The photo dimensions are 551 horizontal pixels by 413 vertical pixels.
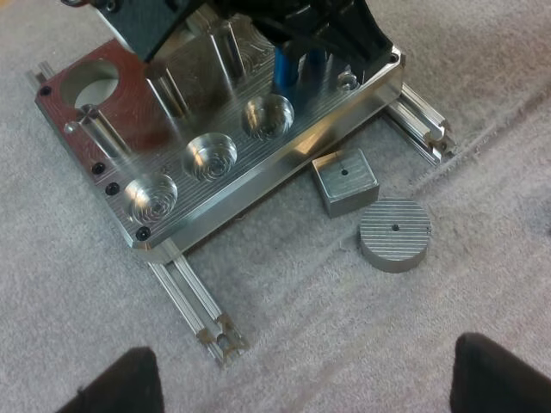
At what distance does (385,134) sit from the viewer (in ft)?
1.435

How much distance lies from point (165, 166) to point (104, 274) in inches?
4.15

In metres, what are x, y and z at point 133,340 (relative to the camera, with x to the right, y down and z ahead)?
(-0.114, 0.093, 0.393)

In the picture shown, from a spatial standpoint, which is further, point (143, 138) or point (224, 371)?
point (143, 138)

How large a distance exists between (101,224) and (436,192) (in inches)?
10.75

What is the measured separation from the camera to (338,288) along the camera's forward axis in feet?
1.271

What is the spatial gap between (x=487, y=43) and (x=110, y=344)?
1.310 feet

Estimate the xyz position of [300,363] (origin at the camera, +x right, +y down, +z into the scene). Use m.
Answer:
(0.010, 0.103, 0.368)

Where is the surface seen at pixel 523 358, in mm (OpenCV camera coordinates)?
(157, 95, 351)

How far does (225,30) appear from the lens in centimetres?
37.3

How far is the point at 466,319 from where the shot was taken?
36.6cm

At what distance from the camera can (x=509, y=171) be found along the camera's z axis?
1.340 ft

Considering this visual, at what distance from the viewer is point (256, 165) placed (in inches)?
14.79

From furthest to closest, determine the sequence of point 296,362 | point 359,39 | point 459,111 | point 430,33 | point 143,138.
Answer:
point 430,33, point 459,111, point 143,138, point 296,362, point 359,39

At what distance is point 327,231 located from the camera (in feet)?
1.337

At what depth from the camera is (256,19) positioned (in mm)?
282

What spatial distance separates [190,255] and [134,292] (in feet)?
0.167

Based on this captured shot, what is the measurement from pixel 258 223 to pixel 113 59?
7.13 inches

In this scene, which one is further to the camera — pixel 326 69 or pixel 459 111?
pixel 459 111

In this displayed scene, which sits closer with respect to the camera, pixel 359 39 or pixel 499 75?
pixel 359 39

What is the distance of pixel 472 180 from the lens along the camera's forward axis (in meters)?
0.410

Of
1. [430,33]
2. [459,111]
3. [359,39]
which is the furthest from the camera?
[430,33]

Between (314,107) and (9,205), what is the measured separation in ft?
0.918
